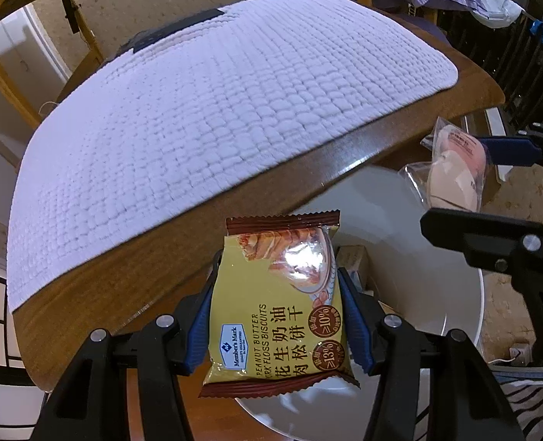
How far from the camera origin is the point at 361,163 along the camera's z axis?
14.3cm

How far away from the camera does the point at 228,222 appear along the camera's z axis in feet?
0.384

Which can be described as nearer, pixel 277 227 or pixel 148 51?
pixel 277 227

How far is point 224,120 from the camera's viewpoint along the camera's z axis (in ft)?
0.539

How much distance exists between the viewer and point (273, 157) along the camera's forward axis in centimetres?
14.6

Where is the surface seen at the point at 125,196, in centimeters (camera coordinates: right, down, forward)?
(-10.7, -1.8, 14.8)

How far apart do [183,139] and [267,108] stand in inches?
2.63

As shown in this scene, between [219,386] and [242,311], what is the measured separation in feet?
0.117

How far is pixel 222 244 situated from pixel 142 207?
0.211ft

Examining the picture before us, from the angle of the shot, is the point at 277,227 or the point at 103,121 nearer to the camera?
the point at 277,227

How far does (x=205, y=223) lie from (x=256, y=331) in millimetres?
74

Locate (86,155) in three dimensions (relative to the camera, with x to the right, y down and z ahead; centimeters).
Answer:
(-18.9, -6.6, 17.9)

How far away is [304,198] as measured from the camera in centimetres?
13.7

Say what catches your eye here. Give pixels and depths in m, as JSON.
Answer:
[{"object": "yellow peanut butter biscuit packet", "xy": [279, 307], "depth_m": 0.091}]

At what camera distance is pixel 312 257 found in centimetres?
10.2

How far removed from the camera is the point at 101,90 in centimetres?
23.9

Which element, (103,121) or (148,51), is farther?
(148,51)

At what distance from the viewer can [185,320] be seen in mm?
78
